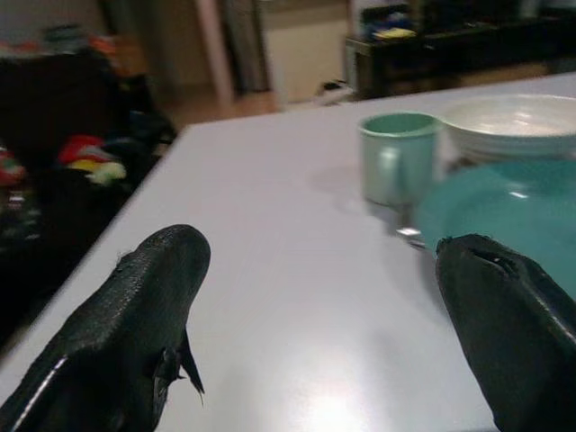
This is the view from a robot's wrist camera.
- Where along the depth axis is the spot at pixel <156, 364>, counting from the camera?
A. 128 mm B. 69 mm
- B
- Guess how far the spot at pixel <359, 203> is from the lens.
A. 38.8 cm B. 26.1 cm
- A
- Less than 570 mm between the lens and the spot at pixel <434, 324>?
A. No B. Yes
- B
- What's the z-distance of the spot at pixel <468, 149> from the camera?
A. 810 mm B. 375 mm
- B
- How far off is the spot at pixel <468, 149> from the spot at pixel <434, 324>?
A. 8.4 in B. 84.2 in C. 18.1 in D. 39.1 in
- A
